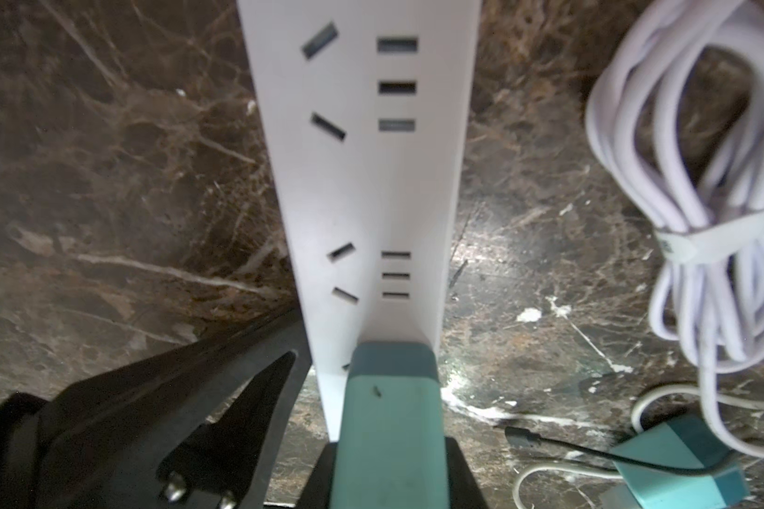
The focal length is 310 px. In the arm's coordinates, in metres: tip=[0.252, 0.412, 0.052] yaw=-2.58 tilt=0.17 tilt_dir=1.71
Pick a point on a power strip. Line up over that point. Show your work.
Power strip: at (360, 170)
Going straight down, the gripper lands at: (400, 326)
Gap right in the image ≈ -0.010 m
Gap up in the image ≈ 0.075 m
Image right, in the arm's axes = (cos(yaw), sin(yaw)) = (cos(-2.58), sin(-2.58)) = (-0.846, -0.533)
Image up, in the arm's axes = (-sin(yaw), cos(yaw)) = (0.533, -0.846)
Move = gap right × image right + gap up × image up = -0.010 × (-0.846, -0.533) + 0.075 × (0.533, -0.846) = (0.048, -0.058) m
Goal = tip + move = (0.252, 0.412) + (0.048, -0.058) = (0.300, 0.354) m
Distance to move = √(0.048² + (-0.058)²) = 0.075 m
Lined up already (within 0.02 m)? 0.075 ≥ 0.02, so no
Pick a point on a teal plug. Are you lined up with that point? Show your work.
Teal plug: at (388, 411)
Going straight down, the gripper lands at: (400, 326)
Gap right in the image ≈ -0.001 m
Gap up in the image ≈ 0.025 m, after correcting for the viewing angle (in raw pixels, the point is below the landing spot)
Image right, in the arm's axes = (cos(yaw), sin(yaw)) = (cos(-2.58), sin(-2.58)) = (-0.846, -0.533)
Image up, in the arm's axes = (-sin(yaw), cos(yaw)) = (0.533, -0.846)
Move = gap right × image right + gap up × image up = -0.001 × (-0.846, -0.533) + 0.025 × (0.533, -0.846) = (0.014, -0.021) m
Goal = tip + move = (0.252, 0.412) + (0.014, -0.021) = (0.266, 0.391) m
Distance to move = √(0.014² + (-0.021)²) = 0.025 m
Lined up (within 0.02 m)? 0.025 ≥ 0.02, so no
